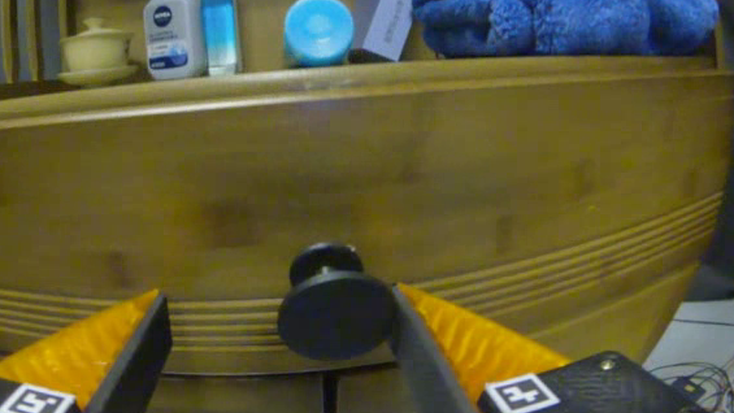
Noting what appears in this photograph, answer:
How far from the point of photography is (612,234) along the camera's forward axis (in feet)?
0.645

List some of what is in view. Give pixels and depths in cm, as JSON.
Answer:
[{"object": "round blue tub", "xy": [317, 30], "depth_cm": 16.4}, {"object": "folded blue towel", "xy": [564, 7], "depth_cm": 15.9}, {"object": "drawer", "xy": [281, 199], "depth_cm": 15.3}, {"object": "saucer", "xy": [99, 77], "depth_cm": 33.7}, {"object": "blue pump bottle", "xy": [216, 7], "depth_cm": 36.4}]

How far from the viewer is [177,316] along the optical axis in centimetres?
16.5

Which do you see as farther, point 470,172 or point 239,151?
point 470,172

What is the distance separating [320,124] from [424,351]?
3.63 inches

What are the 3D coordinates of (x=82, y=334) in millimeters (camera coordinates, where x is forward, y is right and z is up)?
(103, -82, -49)

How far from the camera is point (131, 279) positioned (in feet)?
0.508

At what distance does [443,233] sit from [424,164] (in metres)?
0.035

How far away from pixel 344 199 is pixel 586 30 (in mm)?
142

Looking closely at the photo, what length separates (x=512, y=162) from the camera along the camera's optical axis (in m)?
0.166

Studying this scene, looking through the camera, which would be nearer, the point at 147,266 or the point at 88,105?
the point at 88,105

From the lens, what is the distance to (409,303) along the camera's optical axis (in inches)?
5.74

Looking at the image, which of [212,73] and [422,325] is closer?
[422,325]

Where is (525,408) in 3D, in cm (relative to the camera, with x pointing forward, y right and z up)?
(7.6, 3.6, -5.0)

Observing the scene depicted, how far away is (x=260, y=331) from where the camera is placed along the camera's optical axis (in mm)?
175

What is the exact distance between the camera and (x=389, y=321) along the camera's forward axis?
0.148 metres

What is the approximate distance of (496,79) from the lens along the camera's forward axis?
158mm

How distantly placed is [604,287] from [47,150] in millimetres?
278
